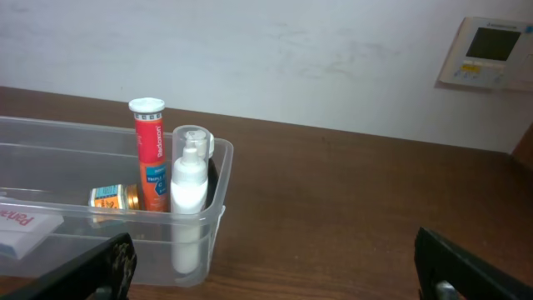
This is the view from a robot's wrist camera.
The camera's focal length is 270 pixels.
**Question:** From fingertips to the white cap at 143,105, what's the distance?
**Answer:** Around 22.4 cm

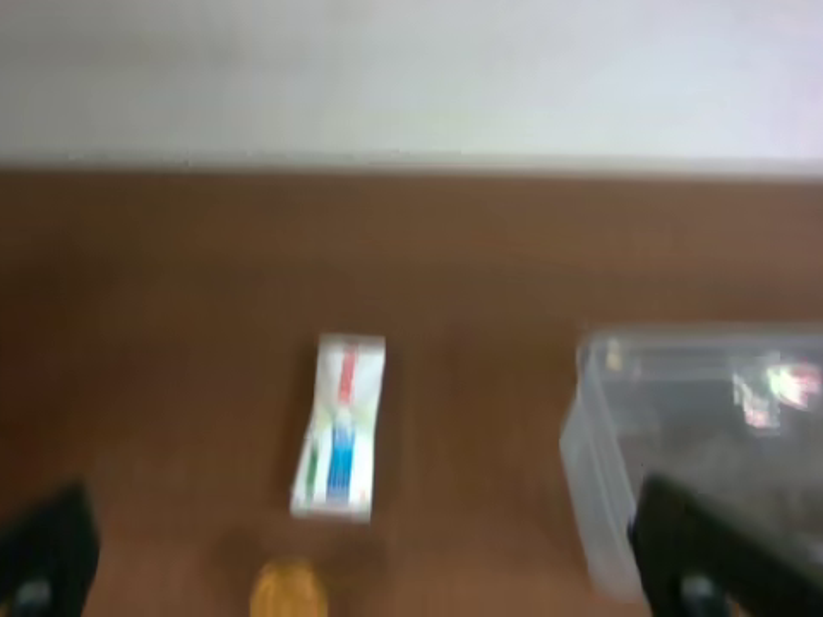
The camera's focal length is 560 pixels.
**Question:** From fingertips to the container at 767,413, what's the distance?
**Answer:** Around 43.9 cm

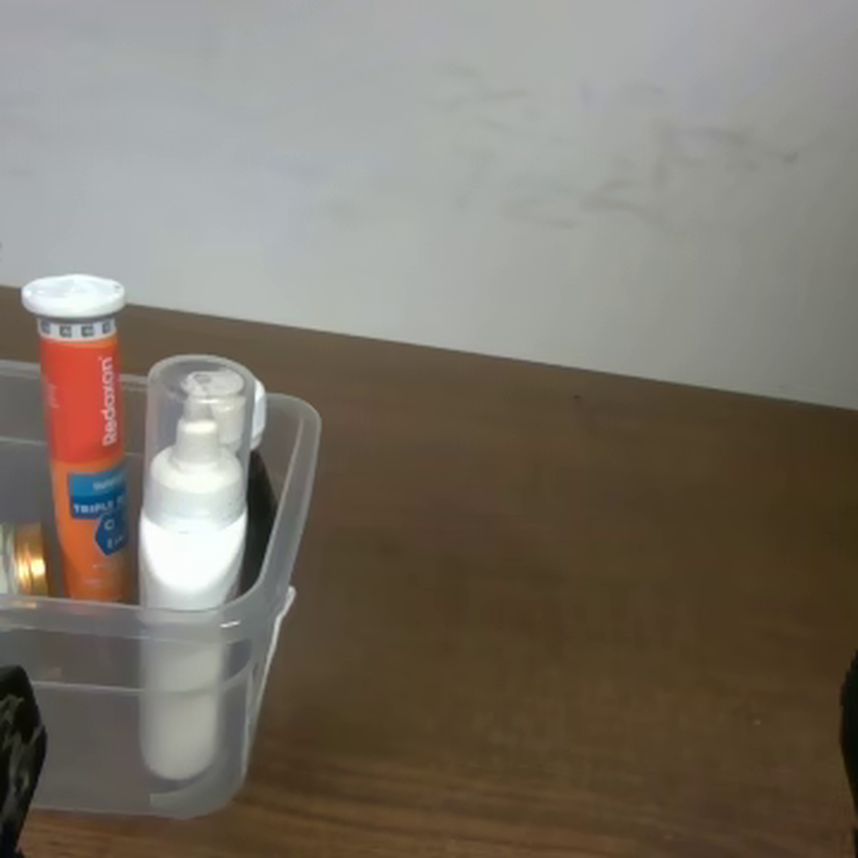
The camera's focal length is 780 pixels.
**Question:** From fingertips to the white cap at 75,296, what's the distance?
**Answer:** Around 22.5 cm

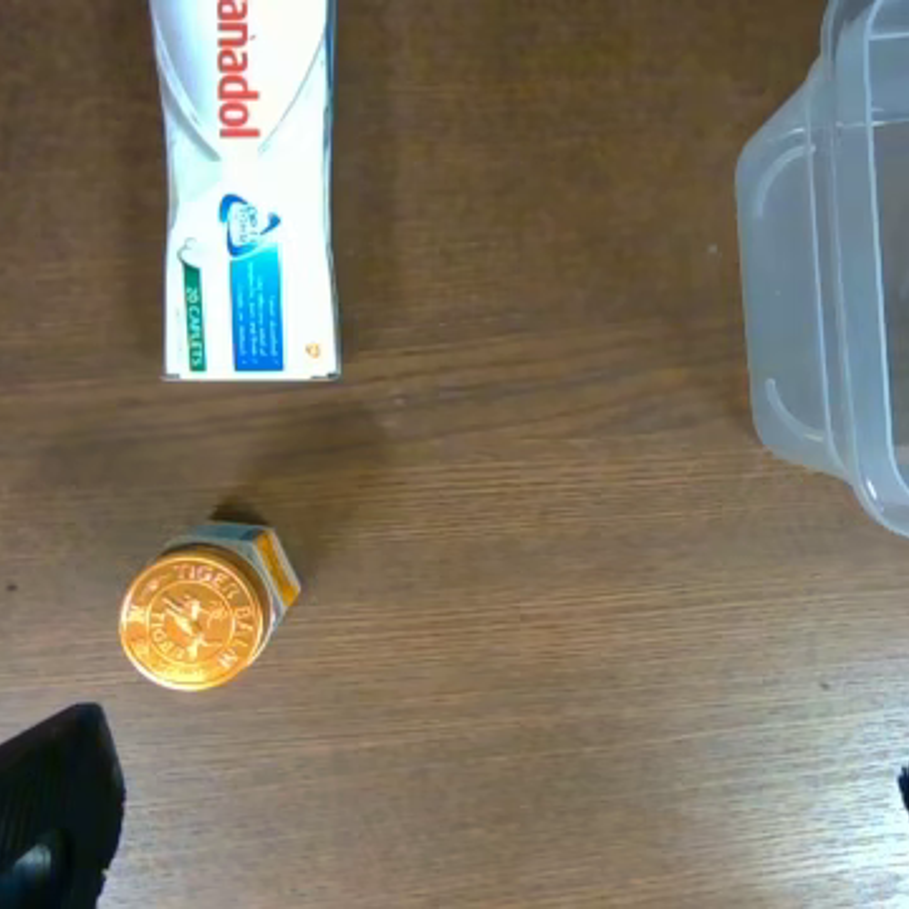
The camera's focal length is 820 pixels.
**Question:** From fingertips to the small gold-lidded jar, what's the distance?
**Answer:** Around 15.0 cm

